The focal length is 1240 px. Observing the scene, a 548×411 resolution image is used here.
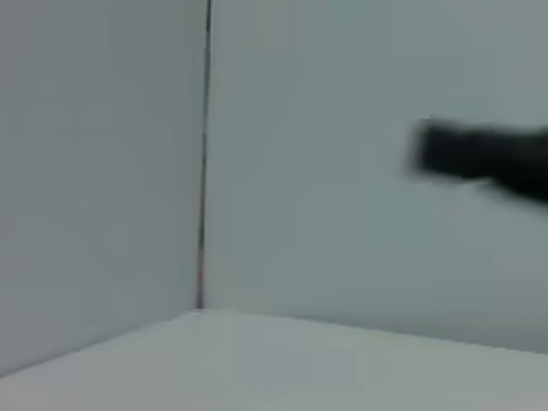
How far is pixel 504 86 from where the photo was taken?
868 mm

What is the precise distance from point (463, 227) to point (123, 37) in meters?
0.275

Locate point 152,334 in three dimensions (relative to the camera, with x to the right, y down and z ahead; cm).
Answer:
(-8.6, 9.1, 88.3)

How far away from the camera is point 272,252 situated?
947 mm

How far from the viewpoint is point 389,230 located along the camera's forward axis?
0.911 metres

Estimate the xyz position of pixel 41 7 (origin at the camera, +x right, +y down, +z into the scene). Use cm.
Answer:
(-13.9, -11.9, 74.0)

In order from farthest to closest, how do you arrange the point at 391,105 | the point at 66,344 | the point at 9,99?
1. the point at 391,105
2. the point at 66,344
3. the point at 9,99

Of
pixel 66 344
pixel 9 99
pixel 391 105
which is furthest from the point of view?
pixel 391 105

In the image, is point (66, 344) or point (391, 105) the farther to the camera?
point (391, 105)

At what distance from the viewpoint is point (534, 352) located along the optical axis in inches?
34.39

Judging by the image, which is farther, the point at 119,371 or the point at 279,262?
the point at 279,262

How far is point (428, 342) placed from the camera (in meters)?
0.897

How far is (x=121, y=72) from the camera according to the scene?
2.717ft

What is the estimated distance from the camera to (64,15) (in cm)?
76.2

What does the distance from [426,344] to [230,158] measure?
0.203 meters

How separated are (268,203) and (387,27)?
0.160 metres

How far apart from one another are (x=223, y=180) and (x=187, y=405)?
10.93 inches

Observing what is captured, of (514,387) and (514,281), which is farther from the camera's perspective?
(514,281)

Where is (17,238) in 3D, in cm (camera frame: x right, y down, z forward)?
(-15.4, 2.0, 74.5)

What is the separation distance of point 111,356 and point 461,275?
0.258 metres

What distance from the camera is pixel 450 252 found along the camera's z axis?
0.897 meters

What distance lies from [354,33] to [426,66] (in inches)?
2.28

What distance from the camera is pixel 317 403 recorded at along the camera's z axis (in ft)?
2.366
